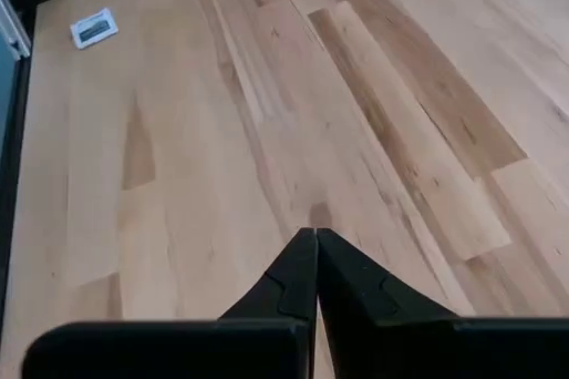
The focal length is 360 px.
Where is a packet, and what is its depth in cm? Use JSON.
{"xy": [93, 29], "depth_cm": 42.3}
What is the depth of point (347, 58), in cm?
32.7
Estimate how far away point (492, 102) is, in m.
0.28
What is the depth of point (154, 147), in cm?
31.8
